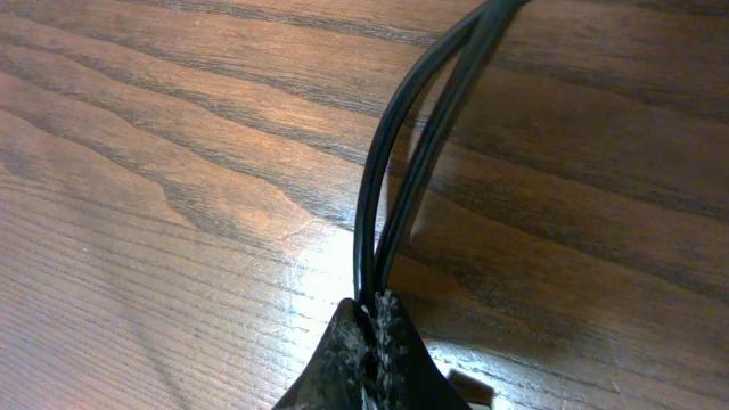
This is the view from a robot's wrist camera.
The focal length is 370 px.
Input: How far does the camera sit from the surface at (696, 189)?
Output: Seen from the camera, the surface at (696, 189) lies at a depth of 72 mm.
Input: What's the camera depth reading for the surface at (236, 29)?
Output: Seen from the camera, the surface at (236, 29) lies at a depth of 98 mm.
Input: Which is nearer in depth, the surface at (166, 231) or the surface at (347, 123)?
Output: Between the surface at (166, 231) and the surface at (347, 123), the lens is nearest to the surface at (347, 123).
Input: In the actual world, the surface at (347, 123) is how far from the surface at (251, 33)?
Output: The Euclidean distance from the surface at (347, 123) to the surface at (251, 33) measures 36 mm.
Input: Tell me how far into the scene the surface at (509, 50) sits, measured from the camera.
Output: From the viewpoint of this photo, the surface at (509, 50) is 78 mm away.
